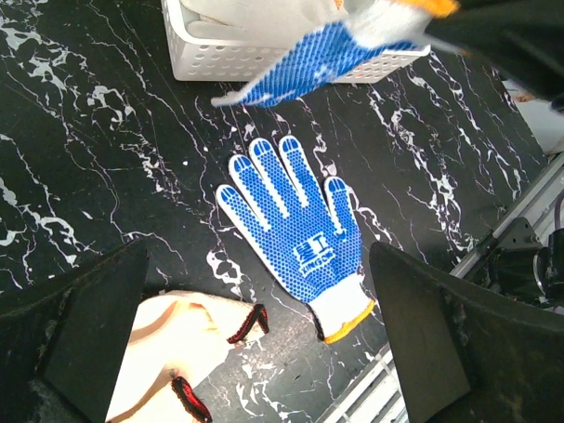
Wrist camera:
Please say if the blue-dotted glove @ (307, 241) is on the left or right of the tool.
right
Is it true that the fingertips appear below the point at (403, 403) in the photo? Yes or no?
no
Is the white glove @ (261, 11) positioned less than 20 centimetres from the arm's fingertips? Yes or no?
no
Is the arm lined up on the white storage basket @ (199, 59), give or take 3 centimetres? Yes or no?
no
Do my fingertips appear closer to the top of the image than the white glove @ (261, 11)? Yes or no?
no
